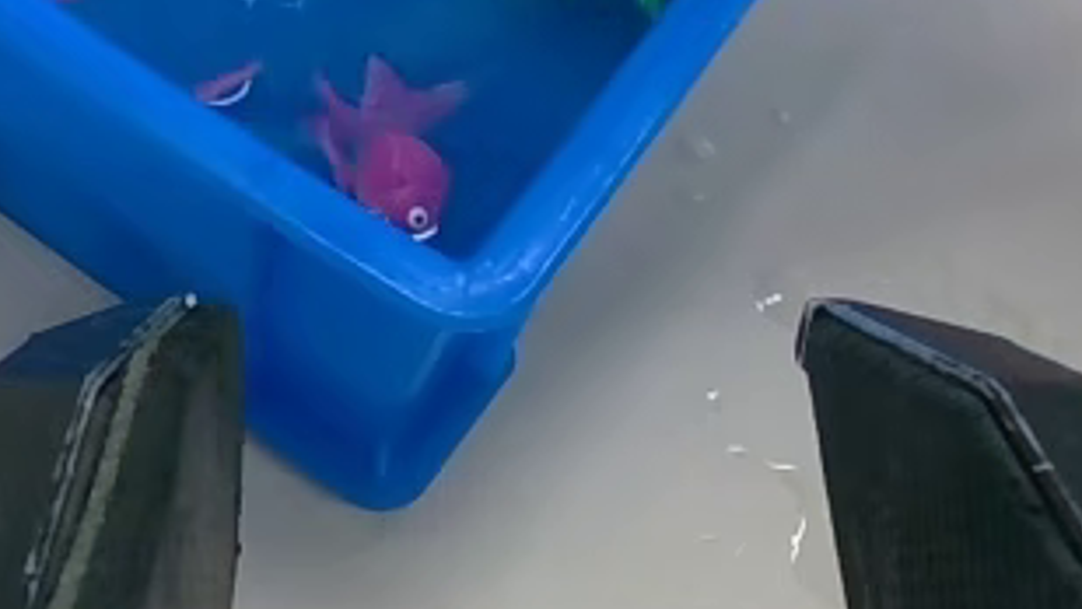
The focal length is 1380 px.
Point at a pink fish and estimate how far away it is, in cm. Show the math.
Pixel: (376, 138)
Opposite edges: (315, 136), (436, 154)
Size in the image = √((436 − 315)² + (154 − 136)²) = 122 px
Actual size ≈ 2.2 cm
Depth = focal length × actual size / size in the image = 1380 × 2.2 / 122 = 24.9 cm
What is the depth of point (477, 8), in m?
0.26
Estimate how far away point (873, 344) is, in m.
0.09
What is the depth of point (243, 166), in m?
0.17
